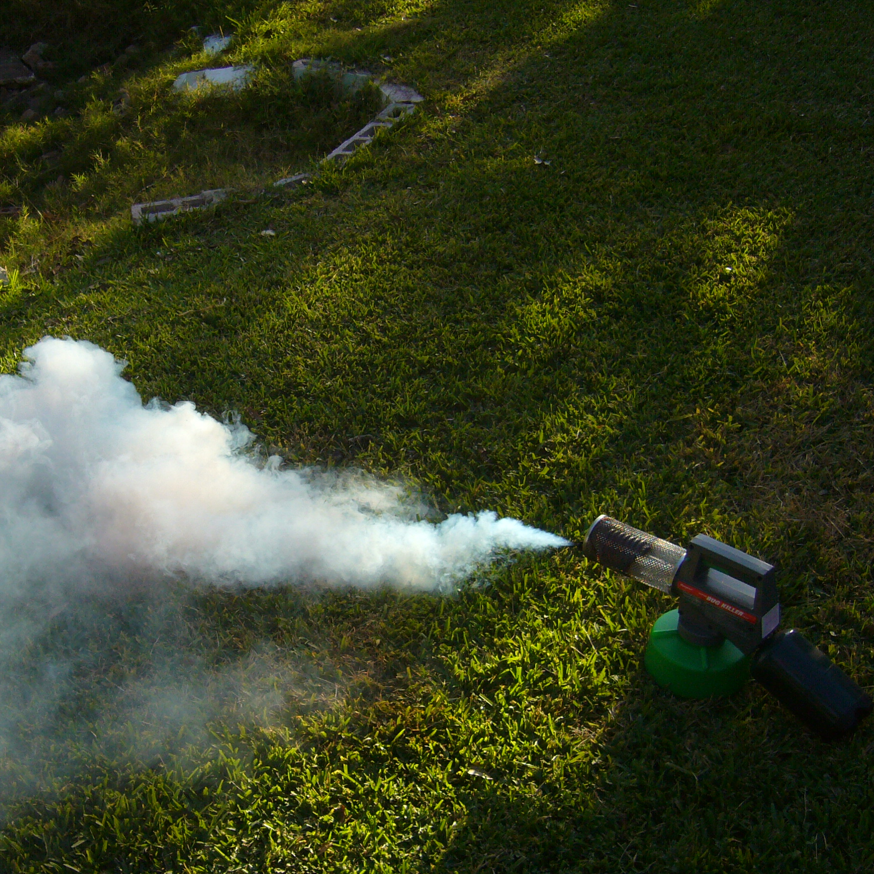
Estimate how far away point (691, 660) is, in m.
2.325
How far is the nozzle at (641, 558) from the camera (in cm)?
237.4
